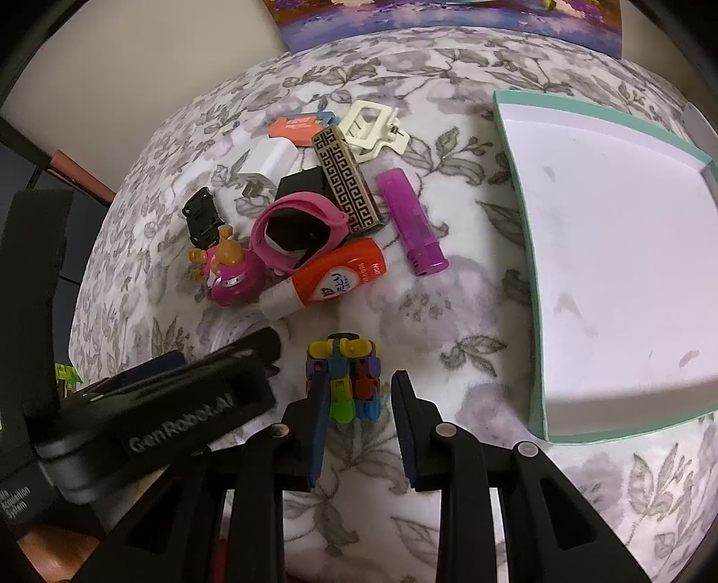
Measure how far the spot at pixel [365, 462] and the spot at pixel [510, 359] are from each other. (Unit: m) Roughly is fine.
It comes to 0.10 meters.
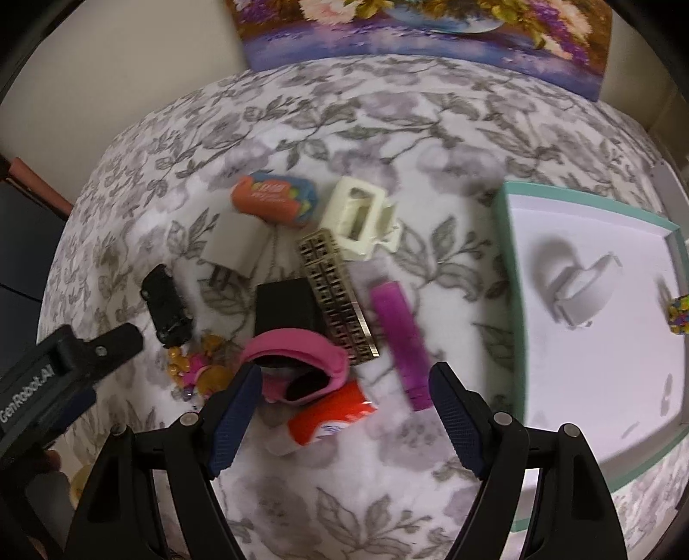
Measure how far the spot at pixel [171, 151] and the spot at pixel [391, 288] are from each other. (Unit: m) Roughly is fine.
It comes to 0.36 meters.
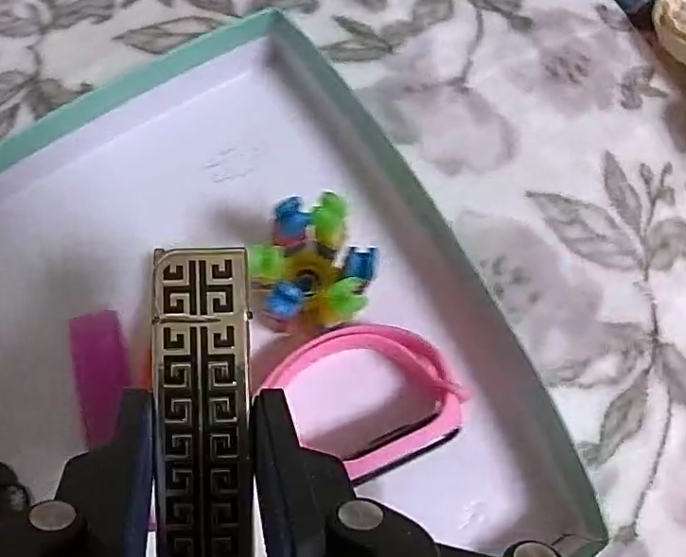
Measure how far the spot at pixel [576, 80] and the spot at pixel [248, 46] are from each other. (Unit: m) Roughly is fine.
It comes to 0.15 meters.
